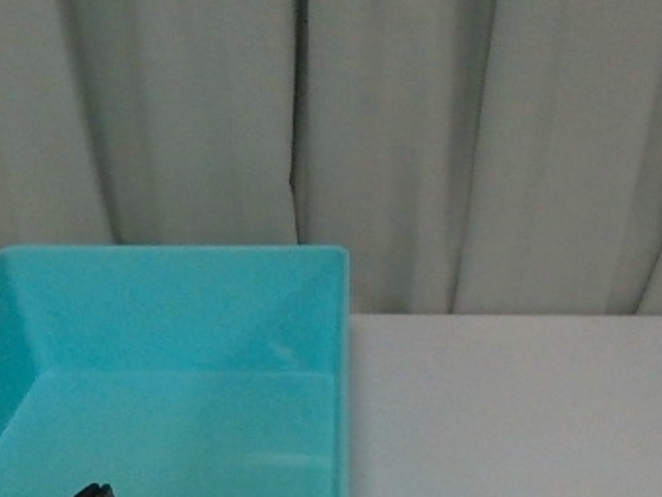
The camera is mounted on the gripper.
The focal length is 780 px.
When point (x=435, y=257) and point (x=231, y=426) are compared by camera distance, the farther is point (x=435, y=257).
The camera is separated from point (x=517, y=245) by 59 centimeters.
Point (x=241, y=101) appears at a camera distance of 55 centimeters.
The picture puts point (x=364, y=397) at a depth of 56 centimeters.
